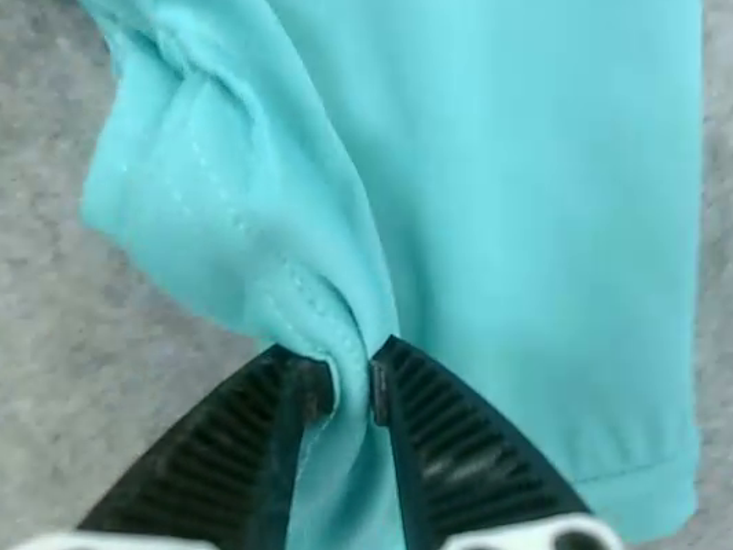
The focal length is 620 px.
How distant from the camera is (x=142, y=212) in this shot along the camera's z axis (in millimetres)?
134

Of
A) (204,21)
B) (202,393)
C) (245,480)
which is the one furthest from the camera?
(202,393)

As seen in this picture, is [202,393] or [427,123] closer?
[427,123]

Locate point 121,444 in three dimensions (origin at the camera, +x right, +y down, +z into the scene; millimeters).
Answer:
(-70, 49, 182)

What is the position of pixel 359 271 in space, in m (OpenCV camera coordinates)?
(-0.001, -0.001, 0.136)

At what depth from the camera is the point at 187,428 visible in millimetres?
99

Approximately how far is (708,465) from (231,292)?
6.18 inches

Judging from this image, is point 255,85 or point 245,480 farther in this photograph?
point 255,85

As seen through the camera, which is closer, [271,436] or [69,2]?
[271,436]

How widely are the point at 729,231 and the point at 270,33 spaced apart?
4.86 inches

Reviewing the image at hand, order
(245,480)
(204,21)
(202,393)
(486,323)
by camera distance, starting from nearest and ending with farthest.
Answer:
(245,480) < (204,21) < (486,323) < (202,393)

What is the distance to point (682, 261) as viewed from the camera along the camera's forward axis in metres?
0.151

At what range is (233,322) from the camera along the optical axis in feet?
0.468

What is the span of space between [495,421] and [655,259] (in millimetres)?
74

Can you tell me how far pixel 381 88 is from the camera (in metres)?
0.136

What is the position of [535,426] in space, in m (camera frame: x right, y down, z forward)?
(0.044, 0.040, 0.163)

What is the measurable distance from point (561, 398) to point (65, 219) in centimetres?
13.1

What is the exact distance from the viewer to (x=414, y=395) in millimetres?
111

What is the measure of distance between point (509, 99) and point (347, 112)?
1.41 inches

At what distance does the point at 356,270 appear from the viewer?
0.445 ft

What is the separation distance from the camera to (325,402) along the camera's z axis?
0.125m

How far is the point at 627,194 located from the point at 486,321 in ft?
0.146

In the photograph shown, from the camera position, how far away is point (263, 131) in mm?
130
